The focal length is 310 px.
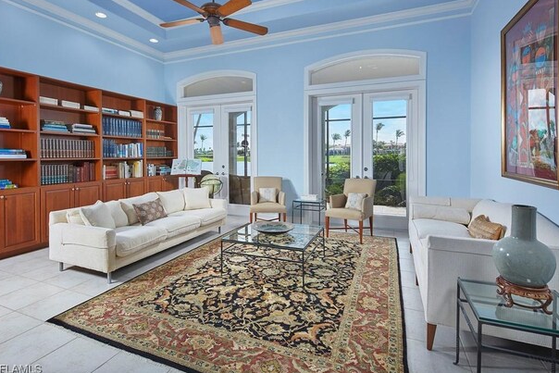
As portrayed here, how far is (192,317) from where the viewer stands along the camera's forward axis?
245 cm

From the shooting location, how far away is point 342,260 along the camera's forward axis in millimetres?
3784

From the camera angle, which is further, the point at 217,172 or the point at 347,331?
the point at 217,172

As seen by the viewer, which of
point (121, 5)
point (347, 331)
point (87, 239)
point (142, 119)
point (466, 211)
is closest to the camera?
point (347, 331)

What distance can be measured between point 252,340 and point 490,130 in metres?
3.70

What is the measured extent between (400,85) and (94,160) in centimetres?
531

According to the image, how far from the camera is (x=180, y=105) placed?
6.90 meters

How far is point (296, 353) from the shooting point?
6.67 feet

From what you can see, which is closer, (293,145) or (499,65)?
(499,65)

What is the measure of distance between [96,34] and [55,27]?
722 mm

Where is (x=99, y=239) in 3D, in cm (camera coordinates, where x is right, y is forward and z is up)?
(-178, 303, -52)

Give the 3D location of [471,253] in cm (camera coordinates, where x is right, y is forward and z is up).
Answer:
(120, 197, -42)

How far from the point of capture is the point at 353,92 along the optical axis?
5.50m

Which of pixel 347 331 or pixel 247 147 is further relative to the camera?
pixel 247 147

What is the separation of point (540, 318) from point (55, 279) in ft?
13.1

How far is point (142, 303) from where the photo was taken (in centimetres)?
269

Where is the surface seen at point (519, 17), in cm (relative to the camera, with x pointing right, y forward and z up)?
(218, 284, 154)

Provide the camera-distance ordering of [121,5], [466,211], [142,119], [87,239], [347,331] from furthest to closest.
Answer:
[142,119], [121,5], [466,211], [87,239], [347,331]

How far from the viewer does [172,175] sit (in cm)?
646

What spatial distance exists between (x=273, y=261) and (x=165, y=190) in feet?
12.4

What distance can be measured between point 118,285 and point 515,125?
4167 mm

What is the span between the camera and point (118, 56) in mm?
5777

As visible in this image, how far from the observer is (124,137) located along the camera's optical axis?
5644mm
